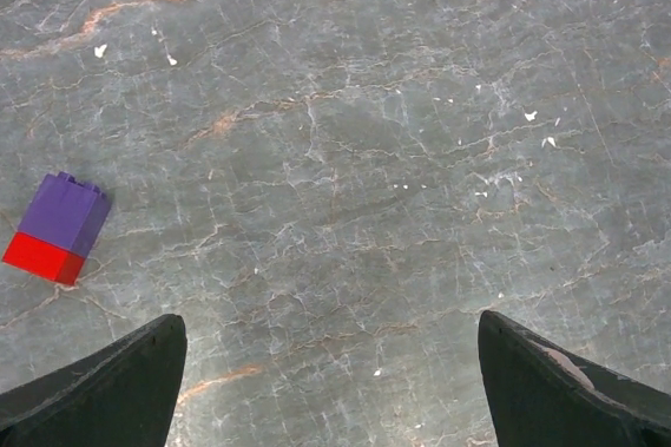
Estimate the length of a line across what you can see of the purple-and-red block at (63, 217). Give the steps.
True size ≈ 5.9 cm
Opposite edges: (36, 275), (81, 182)
Apparent size = sqrt((81 - 36)^2 + (275 - 182)^2) = 103 px
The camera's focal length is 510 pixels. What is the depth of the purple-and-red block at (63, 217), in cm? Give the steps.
Distance = focal length * true size / apparent size = 510 * 5.9 / 103 = 29.2 cm
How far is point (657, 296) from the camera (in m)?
0.386
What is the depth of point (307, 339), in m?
0.340
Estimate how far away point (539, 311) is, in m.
0.369
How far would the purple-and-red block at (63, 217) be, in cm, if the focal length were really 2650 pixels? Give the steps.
Distance = focal length * true size / apparent size = 2650 * 5.9 / 103 = 151.8 cm
